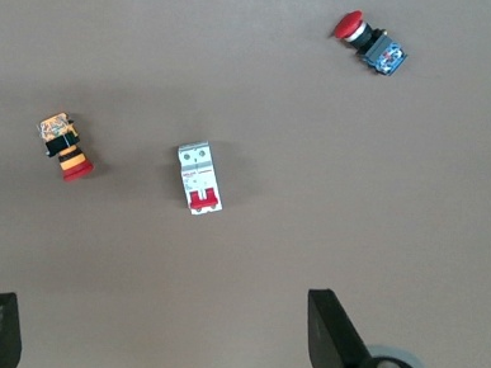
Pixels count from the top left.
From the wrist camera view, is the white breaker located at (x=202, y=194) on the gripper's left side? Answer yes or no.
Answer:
No
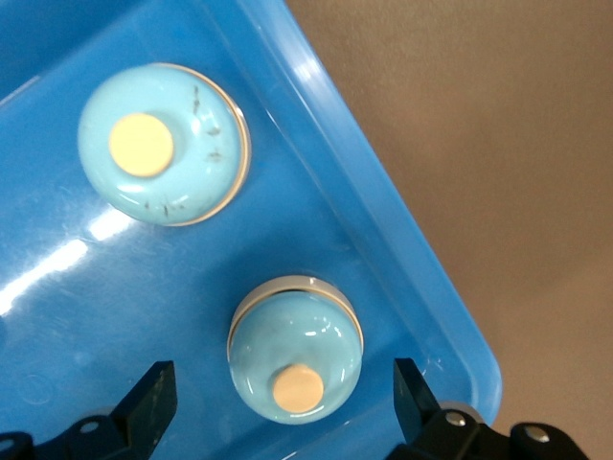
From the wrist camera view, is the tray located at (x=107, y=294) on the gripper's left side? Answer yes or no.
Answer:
Yes
